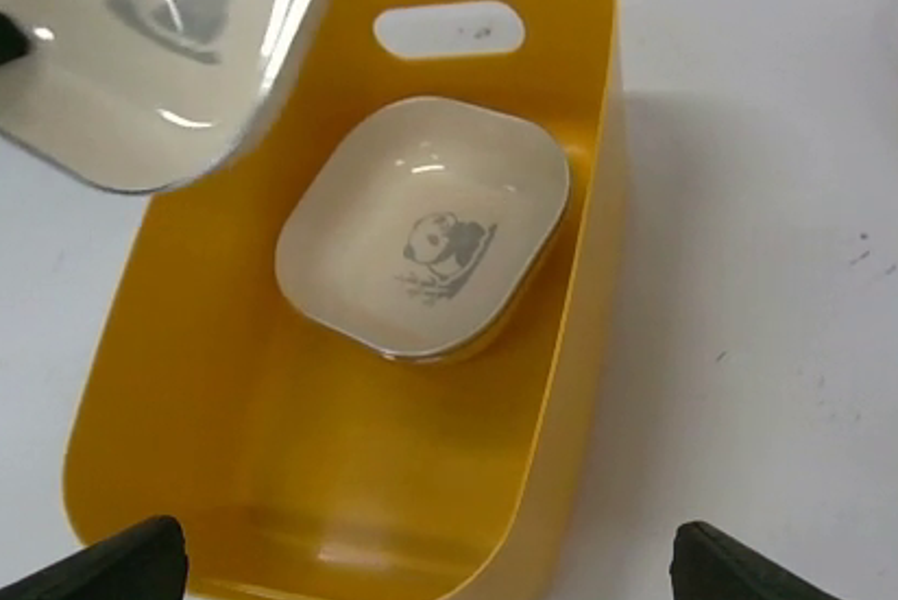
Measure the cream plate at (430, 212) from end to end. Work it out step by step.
True size ≈ 14.3 cm
Opposite edges: (354, 337), (489, 112)
Size in pixels = √((489 - 354)² + (337 - 112)²) = 262 px
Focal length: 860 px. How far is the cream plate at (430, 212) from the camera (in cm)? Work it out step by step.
Depth = focal length × true size / size in pixels = 860 × 14.3 / 262 = 46.9 cm
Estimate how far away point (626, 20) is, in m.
0.50
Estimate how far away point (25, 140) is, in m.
0.28
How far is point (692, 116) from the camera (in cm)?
46.3
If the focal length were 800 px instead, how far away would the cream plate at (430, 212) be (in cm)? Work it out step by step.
Depth = focal length × true size / size in pixels = 800 × 14.3 / 262 = 43.7 cm
